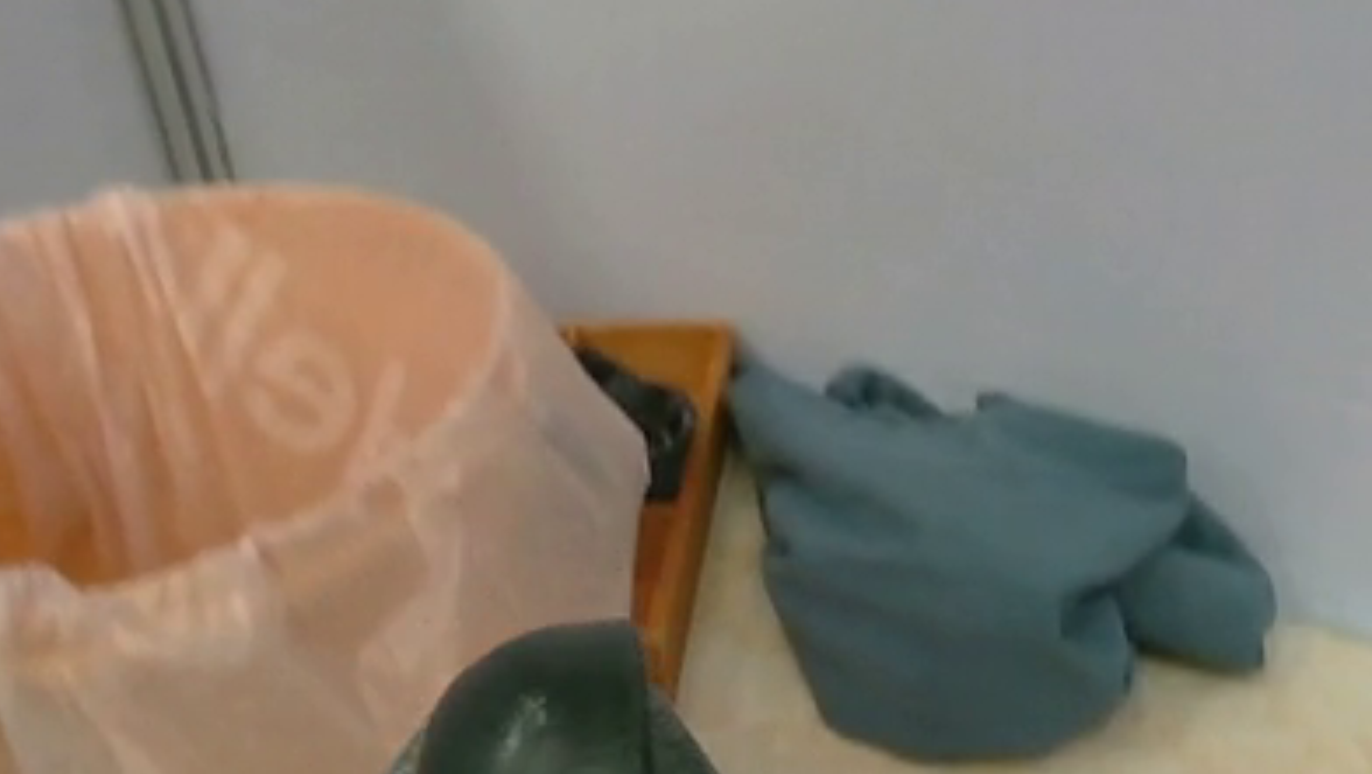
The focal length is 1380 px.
1. Does the blue-grey cloth at 971,569 appear somewhere other than left of the photo's centre?
yes
2. To tow the blue-grey cloth at 971,569 further from the centre of the photo, which side of it should the rope be tied to, left or right?
right
